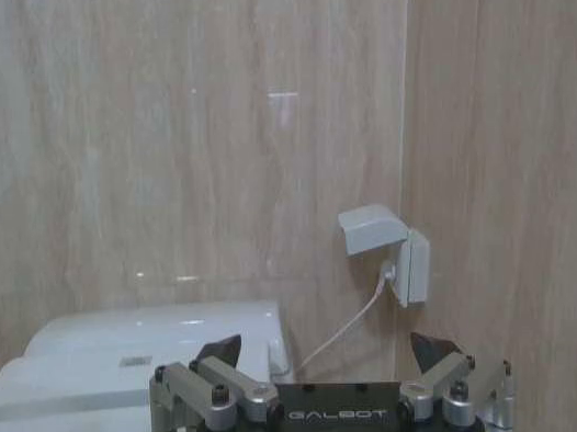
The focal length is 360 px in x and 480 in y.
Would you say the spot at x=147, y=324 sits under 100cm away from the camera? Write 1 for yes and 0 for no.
1
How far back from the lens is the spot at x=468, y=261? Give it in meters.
0.508m
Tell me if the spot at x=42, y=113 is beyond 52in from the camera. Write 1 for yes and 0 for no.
0
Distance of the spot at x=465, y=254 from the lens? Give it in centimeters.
51.5cm
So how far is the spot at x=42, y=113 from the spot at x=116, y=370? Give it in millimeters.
427mm
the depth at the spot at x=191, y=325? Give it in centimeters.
60.2cm
